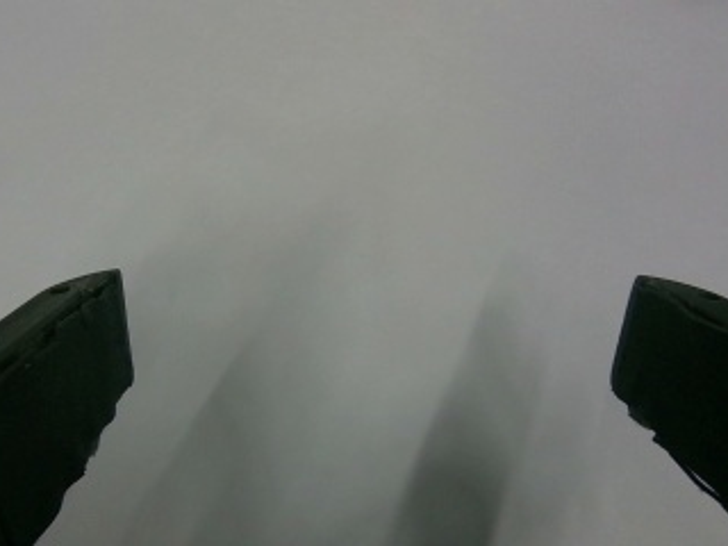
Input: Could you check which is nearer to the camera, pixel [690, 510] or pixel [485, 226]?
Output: Pixel [690, 510], by the look of it.
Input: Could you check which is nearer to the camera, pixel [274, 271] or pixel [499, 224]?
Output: Pixel [274, 271], by the look of it.
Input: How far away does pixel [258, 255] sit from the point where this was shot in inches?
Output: Estimated at 5.4 in.
